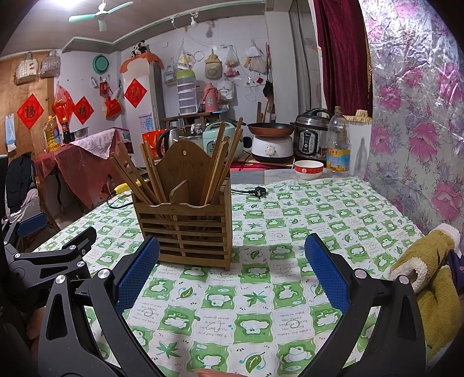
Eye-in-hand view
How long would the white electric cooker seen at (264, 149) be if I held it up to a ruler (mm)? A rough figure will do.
218 mm
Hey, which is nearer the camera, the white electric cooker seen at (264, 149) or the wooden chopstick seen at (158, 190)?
The wooden chopstick
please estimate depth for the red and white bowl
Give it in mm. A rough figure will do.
618 mm
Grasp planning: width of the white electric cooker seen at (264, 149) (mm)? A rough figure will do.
126 mm
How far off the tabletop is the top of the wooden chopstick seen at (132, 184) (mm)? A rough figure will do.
182 mm
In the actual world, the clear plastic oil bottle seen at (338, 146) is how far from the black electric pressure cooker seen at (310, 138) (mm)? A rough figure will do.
194 mm
